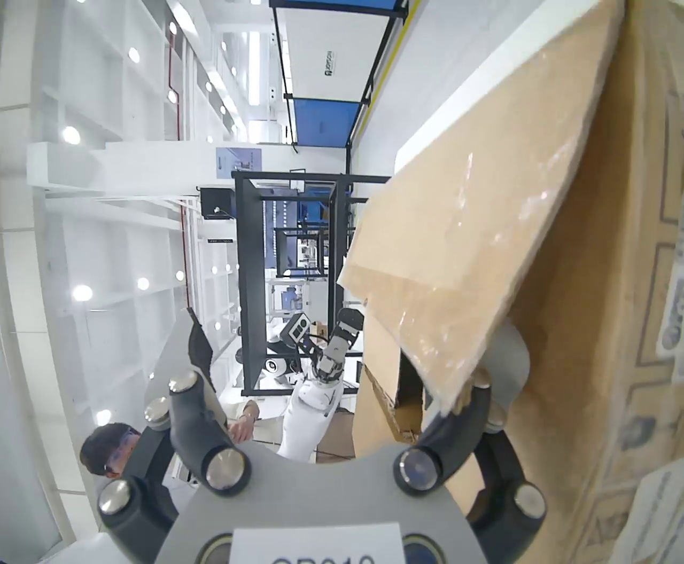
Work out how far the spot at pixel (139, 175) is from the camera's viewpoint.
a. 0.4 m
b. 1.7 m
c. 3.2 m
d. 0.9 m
c.
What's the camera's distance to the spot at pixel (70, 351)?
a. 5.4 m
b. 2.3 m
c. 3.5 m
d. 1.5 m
c.
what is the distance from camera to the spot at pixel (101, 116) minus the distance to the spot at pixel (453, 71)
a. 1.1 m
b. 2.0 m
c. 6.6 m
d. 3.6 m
b.
